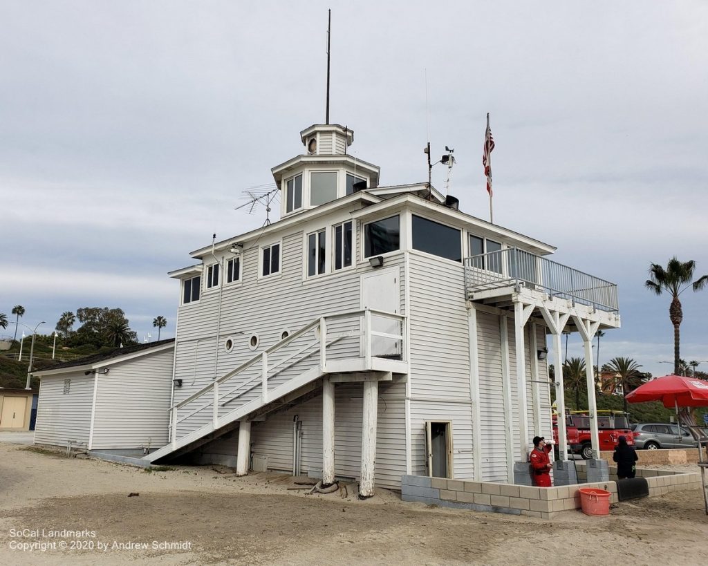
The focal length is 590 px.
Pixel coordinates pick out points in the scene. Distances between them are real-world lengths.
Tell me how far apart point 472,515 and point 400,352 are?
164 inches

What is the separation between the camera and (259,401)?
49.1 feet

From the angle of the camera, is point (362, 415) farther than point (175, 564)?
Yes

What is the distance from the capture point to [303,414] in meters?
16.3

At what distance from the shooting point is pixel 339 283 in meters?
16.1

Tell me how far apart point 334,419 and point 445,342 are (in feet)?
11.4

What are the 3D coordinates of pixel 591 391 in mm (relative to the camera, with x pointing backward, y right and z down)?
(-15211, 6130, 2802)

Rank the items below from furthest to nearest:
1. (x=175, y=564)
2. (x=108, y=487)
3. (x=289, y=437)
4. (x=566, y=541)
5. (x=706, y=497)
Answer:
(x=289, y=437)
(x=108, y=487)
(x=706, y=497)
(x=566, y=541)
(x=175, y=564)

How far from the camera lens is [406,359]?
1376 cm

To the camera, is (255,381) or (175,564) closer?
(175,564)

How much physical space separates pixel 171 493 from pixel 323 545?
5.82 meters

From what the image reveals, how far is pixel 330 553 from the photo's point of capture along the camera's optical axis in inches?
323

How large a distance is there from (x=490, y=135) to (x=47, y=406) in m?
20.5

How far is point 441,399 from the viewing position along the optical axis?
1433 cm

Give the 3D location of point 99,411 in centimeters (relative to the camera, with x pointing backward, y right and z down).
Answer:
(-2139, -922, 467)

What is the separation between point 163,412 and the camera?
22969 millimetres

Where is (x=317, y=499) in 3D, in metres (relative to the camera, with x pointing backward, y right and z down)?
(-12.94, -0.80, 4.75)

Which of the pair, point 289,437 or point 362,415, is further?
point 289,437

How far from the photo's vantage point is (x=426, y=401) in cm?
1402

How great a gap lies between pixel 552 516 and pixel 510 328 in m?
7.03

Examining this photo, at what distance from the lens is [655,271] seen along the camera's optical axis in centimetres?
3997

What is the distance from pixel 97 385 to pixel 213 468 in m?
6.31

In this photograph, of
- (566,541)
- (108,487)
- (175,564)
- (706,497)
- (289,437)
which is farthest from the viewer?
(289,437)
